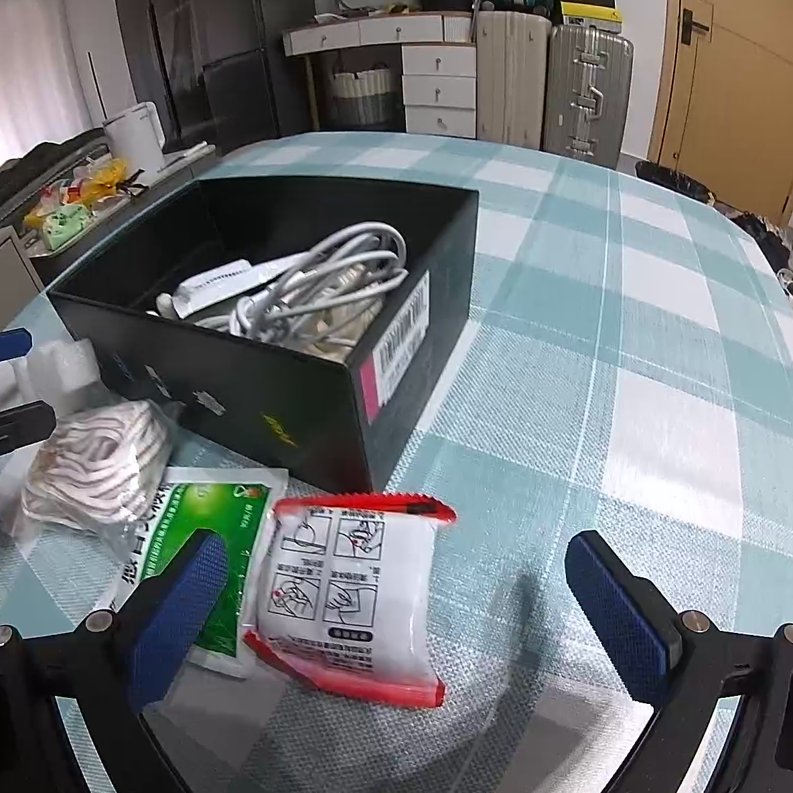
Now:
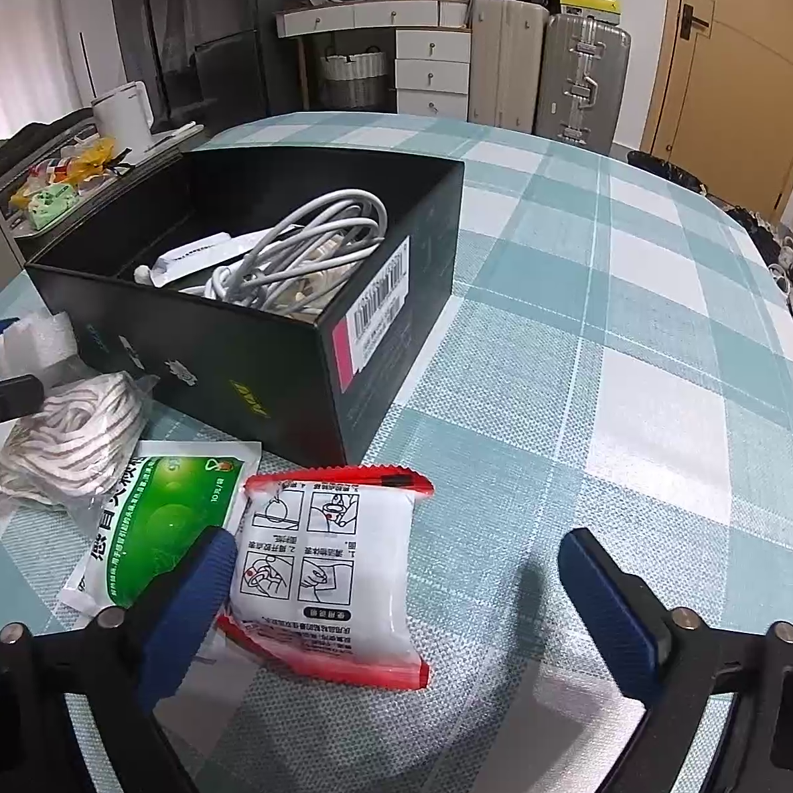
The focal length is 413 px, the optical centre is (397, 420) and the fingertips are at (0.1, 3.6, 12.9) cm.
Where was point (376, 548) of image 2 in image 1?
[399, 573]
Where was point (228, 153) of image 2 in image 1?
[244, 181]
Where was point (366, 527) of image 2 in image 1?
[390, 553]
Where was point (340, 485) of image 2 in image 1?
[366, 512]
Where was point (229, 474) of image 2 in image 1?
[257, 500]
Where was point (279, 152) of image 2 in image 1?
[295, 181]
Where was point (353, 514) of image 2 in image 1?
[379, 540]
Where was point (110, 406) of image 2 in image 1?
[137, 434]
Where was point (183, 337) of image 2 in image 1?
[211, 369]
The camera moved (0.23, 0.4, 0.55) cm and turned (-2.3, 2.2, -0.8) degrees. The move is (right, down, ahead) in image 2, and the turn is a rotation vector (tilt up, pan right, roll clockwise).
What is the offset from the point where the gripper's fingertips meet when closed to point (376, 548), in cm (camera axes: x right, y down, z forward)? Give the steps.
Match in image 1: (399, 573)
Lens distortion: small
Without the rotation = (399, 573) rotated by (2.3, -2.2, 0.8) degrees = (381, 554)
Shift in y = 554 − 548 = 6 px, too small to triangulate
Depth by eye ≈ 10.7 cm
Right of the camera = (x − centre x) × depth ÷ focal length = (376 − 397) × 10.7 ÷ 413 = -0.5 cm
Down from the camera = (y − centre y) × depth ÷ focal length = (548 − 420) × 10.7 ÷ 413 = 3.3 cm
From the fingertips = (right, down, depth) − fingertips = (-0.5, 3.3, 10.7) − (0.1, 3.6, 12.9) = (-0.6, -0.3, -2.2) cm
If I closed now, would that point be between the fingertips? yes
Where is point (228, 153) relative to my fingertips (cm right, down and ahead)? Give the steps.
Match in image 1: (244, 181)
Lens distortion: too large to triangulate
Depth by eye ≈ 17.7 cm
Right of the camera ≈ -9.3 cm
Down from the camera ≈ -14.7 cm
From the fingertips = (right, down, depth) − fingertips = (-9.3, -14.7, 17.7) − (0.1, 3.6, 12.9) = (-9.4, -18.3, 4.8) cm
If I closed now, would that point be between the fingertips? no
